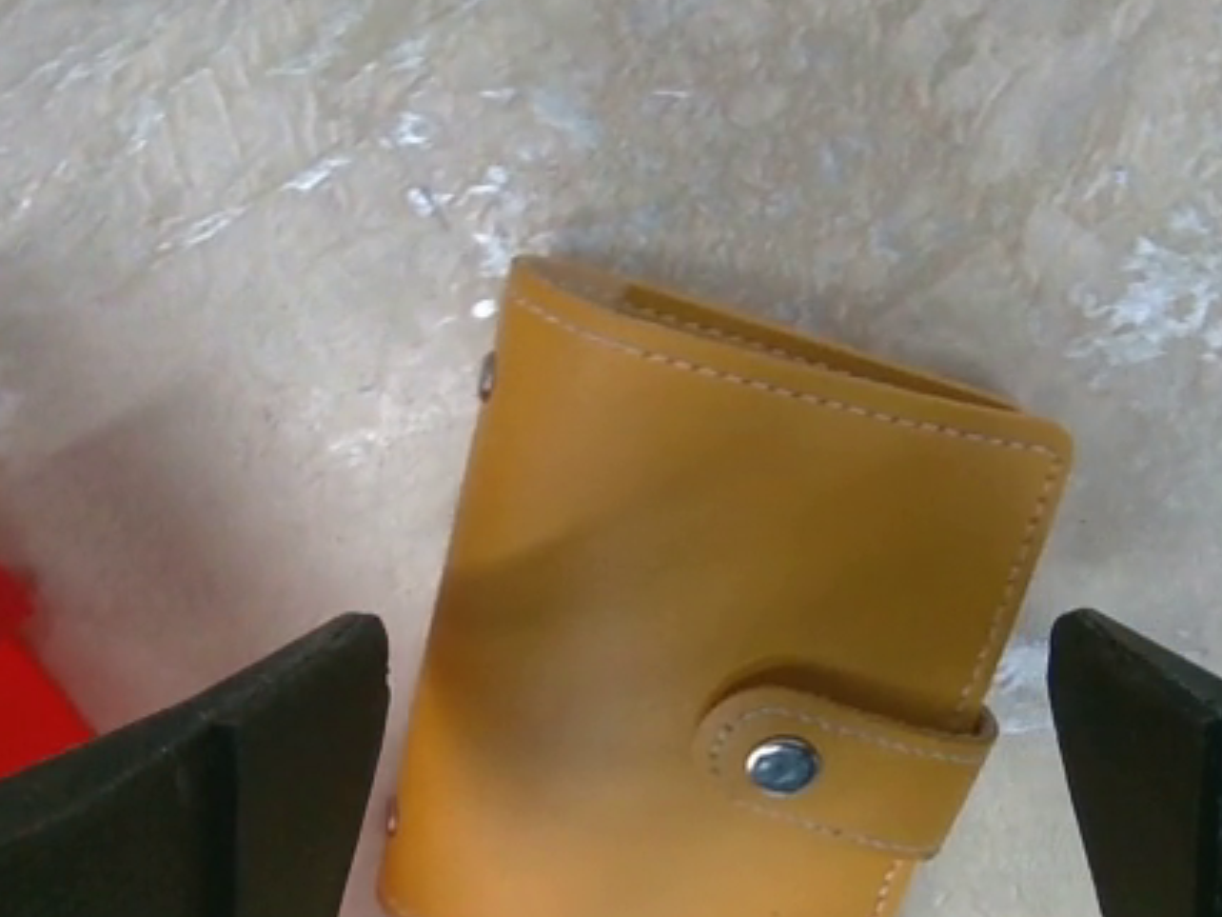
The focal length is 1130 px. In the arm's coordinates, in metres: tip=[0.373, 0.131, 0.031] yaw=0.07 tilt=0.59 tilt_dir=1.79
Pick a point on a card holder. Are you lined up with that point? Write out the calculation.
Card holder: pixel (746, 544)
Where the gripper would land: (715, 636)
Offset right in the image ≈ 0.005 m
Offset up in the image ≈ 0.015 m
Image right, in the arm's axes = (cos(yaw), sin(yaw)) = (cos(0.07), sin(0.07)) = (0.998, 0.070)
Image up, in the arm's axes = (-sin(yaw), cos(yaw)) = (-0.070, 0.998)
Move = offset right × image right + offset up × image up = 0.005 × (0.998, 0.070) + 0.015 × (-0.070, 0.998) = (0.004, 0.015) m
New position = tip + move = (0.373, 0.131) + (0.004, 0.015) = (0.377, 0.146) m
Length of the move = √(0.004² + 0.015²) = 0.016 m
Lined up (within 0.02 m)? 0.016 < 0.02, so yes
